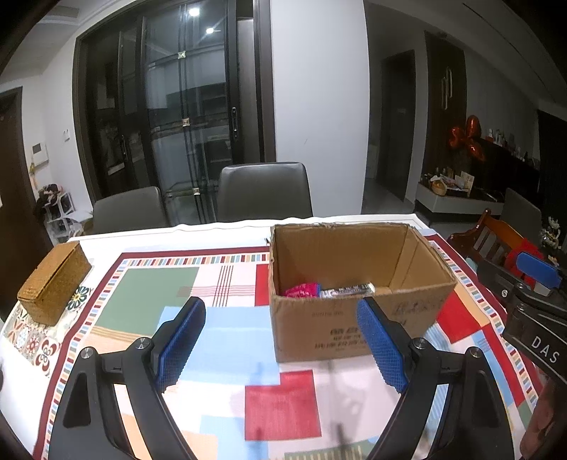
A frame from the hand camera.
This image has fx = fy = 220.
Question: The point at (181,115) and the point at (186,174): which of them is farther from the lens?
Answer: point at (186,174)

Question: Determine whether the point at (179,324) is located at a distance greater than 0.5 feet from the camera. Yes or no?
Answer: no

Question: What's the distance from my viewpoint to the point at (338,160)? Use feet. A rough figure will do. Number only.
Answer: 4

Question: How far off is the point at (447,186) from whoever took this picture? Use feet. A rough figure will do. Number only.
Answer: 6

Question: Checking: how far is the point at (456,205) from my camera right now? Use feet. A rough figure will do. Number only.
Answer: 6

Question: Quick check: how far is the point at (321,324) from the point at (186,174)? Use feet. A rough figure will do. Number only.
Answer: 5

